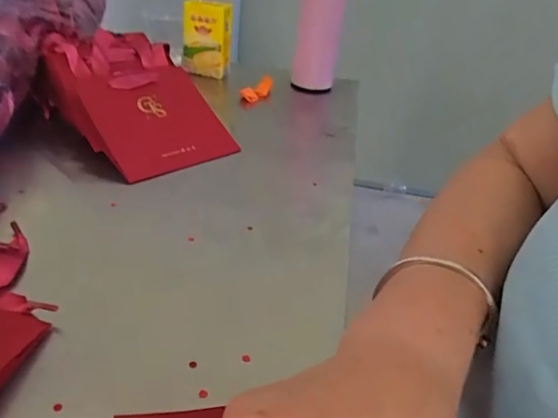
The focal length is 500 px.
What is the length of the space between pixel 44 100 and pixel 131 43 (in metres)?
0.129

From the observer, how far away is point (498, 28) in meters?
0.914

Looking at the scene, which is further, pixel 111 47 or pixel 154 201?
pixel 111 47

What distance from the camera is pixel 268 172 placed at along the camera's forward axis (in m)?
0.537

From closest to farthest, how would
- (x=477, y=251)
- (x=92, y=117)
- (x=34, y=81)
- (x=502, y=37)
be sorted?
(x=477, y=251) → (x=92, y=117) → (x=34, y=81) → (x=502, y=37)

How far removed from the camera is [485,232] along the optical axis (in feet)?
0.881

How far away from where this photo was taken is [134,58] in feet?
1.955

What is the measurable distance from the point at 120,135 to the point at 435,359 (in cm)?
40.9

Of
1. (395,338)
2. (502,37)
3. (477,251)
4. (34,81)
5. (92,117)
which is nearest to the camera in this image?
(395,338)

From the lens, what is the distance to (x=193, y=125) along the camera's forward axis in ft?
1.815

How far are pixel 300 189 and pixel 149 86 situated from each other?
0.212m

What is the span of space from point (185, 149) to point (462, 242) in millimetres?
342

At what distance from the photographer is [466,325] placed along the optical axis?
22.5 centimetres

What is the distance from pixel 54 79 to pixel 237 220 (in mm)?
298

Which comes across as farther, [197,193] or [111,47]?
[111,47]

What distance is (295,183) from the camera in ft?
1.700

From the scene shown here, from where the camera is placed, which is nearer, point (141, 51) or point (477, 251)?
point (477, 251)

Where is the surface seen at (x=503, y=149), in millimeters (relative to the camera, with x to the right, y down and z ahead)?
(142, -39, 323)

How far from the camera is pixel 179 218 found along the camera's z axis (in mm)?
439

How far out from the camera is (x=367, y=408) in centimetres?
17.2

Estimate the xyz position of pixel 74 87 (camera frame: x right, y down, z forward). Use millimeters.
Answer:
(-218, -130, 516)

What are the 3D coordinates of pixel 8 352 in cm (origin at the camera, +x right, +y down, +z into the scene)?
(-15.8, 8.4, 28.7)

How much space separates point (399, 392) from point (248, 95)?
22.43 inches
